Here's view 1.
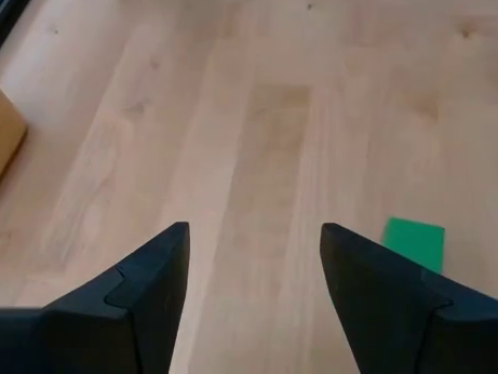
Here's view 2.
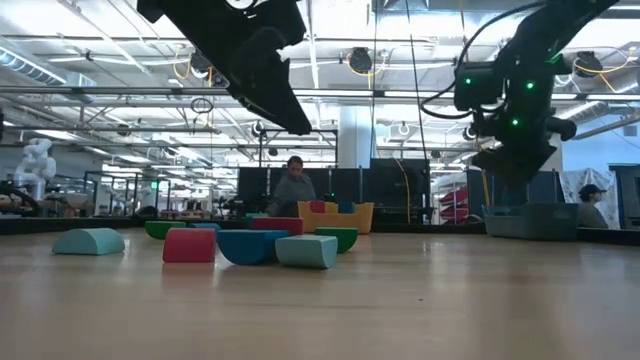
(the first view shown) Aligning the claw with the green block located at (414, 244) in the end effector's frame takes 0.099 metres to the right and 0.046 metres down.
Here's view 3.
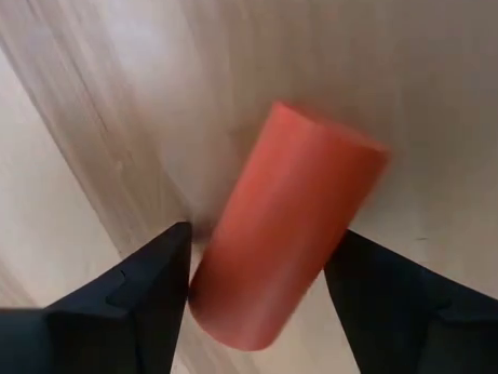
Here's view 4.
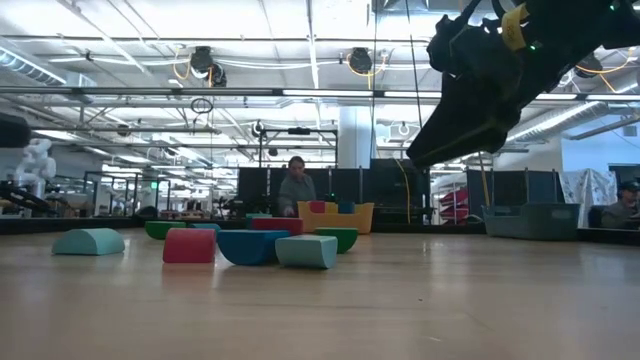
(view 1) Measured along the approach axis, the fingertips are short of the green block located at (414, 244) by 0.078 metres.
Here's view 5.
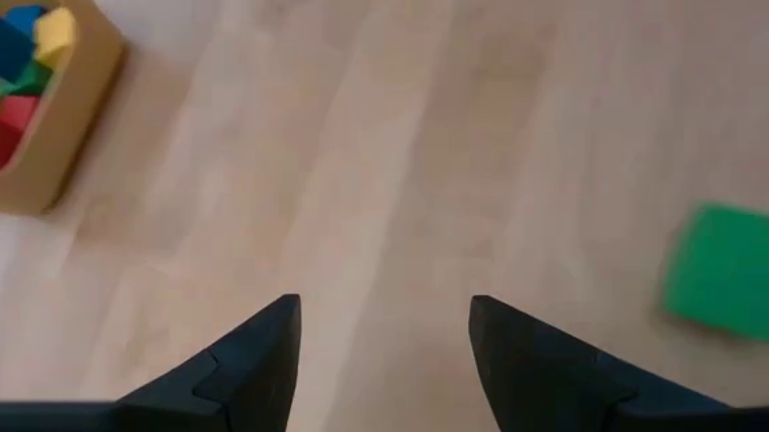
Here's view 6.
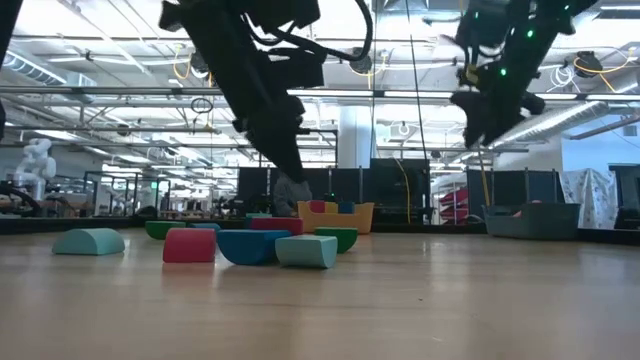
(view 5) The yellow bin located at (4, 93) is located 0.284 metres from the end effector's fingertips.
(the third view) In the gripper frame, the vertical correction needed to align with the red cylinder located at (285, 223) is 0.021 metres up.
